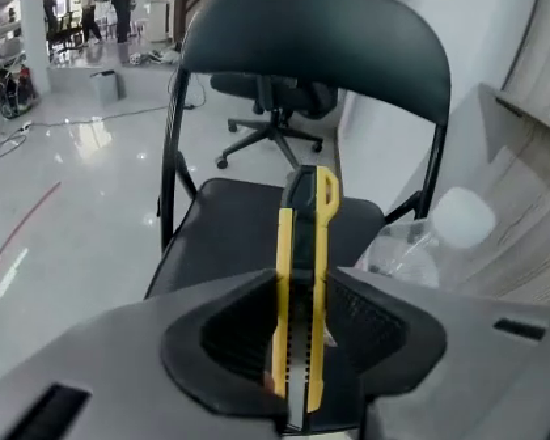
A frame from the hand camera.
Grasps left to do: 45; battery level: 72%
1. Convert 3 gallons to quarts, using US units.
3 US gallons is 12 quarts.
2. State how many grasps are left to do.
45 grasps
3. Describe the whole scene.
A gripper holds a yellow and black utility knife upright in front of a black folding chair. A clear plastic bottle with a white cap is to the right, and a wheeled swivel chair stands behind on a shiny pale floor. Cables and people's legs are visible in the background at the upper left.
4. If you measured straight from the office chair at 270,105 to the knife at 307,275 with a ruler, what would you get? In centimeters, please. A rough figure will do.
Around 79 centimeters.
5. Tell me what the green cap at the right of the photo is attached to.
The cap is white, and it's on a clear plastic bottle.
6. How far off is the surface at 186,67 from whoever took this picture? In centimeters, please. A rough figure will do.
Around 22 centimeters.
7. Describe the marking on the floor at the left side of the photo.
A thin red line
